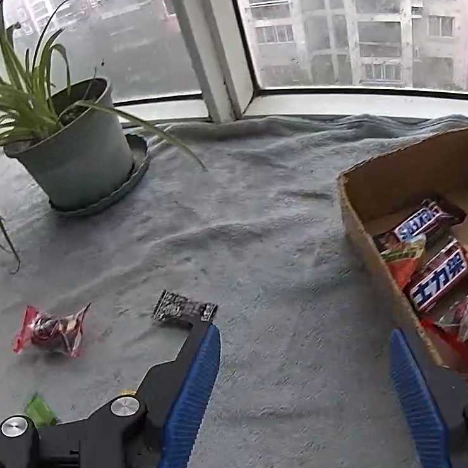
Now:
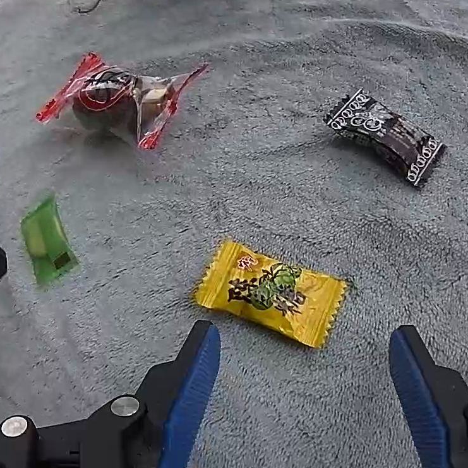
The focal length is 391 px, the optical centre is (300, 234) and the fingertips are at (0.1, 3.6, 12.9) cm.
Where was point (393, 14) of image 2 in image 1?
[185, 223]
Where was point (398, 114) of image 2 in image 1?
[188, 297]
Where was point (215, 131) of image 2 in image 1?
[106, 336]
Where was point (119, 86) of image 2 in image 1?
[51, 326]
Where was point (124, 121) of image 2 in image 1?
[60, 344]
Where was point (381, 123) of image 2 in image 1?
[178, 308]
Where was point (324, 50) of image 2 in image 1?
[150, 268]
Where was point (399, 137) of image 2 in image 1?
[188, 312]
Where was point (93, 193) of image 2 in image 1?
[58, 385]
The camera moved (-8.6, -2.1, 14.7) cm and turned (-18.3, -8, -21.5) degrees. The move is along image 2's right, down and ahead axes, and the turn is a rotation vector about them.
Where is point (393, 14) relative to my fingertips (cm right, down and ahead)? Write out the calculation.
In image 1: (185, 223)
Lens distortion: too large to triangulate
Estimated depth ≈ 20.7 cm
Right of the camera ≈ 5.7 cm
Down from the camera ≈ -13.4 cm
From the fingertips = (right, down, depth) - fingertips = (5.7, -13.4, 20.7) - (0.1, 3.6, 12.9) = (5.6, -17.0, 7.8) cm
Is that point where the fingertips would close? no
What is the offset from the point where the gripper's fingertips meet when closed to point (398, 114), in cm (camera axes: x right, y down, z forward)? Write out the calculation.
In image 1: (188, 297)
Lens distortion: too large to triangulate
Estimated depth ≈ 16.3 cm
Right of the camera ≈ 4.3 cm
Down from the camera ≈ -5.3 cm
From the fingertips = (right, down, depth) - fingertips = (4.3, -5.3, 16.3) - (0.1, 3.6, 12.9) = (4.2, -8.9, 3.4) cm
Is that point where the fingertips would close? no
